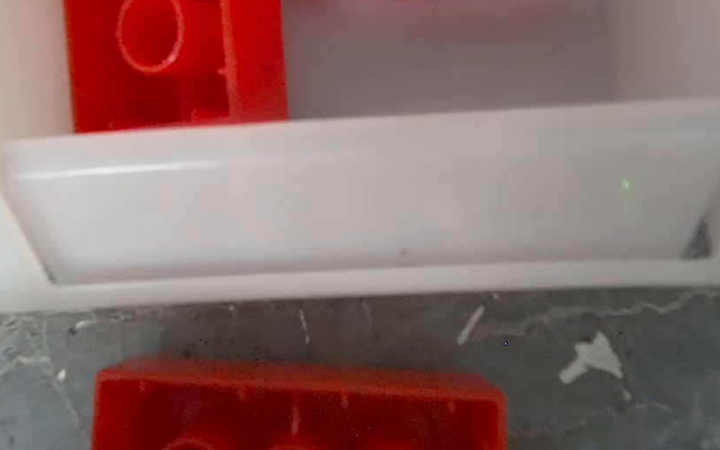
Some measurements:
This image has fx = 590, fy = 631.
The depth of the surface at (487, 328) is 11.7 centimeters.
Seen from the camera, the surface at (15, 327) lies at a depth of 11.5 centimeters.
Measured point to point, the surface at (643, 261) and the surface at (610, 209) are 1.0 centimeters apart.
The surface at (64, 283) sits 8.1 centimeters from the camera.
